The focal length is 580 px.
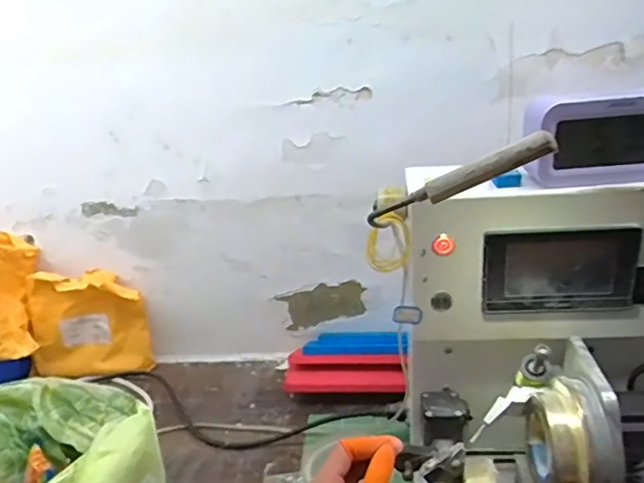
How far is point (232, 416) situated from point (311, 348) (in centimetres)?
14.6

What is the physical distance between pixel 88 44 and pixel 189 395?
19.87 inches

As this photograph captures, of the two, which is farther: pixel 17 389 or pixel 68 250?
pixel 68 250

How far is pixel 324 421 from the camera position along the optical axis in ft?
2.463

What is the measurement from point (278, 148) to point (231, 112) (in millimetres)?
79

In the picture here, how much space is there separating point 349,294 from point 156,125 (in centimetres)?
36.7

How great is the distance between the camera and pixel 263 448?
732 mm

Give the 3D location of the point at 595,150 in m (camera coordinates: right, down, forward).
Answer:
(0.249, -0.083, 0.523)

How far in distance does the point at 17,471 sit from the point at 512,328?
53.0cm

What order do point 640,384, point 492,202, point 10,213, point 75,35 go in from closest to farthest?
point 492,202, point 640,384, point 75,35, point 10,213

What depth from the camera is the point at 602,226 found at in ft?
1.692

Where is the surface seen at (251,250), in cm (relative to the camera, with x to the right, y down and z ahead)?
(-10.4, 1.3, 84.4)

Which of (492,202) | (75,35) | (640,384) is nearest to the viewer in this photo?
(492,202)

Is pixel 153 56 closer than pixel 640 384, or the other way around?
pixel 640 384

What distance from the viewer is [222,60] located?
29.28 inches

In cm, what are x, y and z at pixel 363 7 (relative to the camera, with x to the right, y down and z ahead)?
(5.1, -28.7, 70.7)

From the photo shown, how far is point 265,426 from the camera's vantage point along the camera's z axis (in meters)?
0.765

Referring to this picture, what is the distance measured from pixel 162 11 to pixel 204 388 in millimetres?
527

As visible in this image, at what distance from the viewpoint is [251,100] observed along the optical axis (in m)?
0.763

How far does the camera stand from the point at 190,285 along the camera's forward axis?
878 mm

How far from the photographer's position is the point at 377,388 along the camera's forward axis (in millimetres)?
765

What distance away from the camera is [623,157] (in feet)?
1.728

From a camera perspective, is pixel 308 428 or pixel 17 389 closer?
pixel 17 389
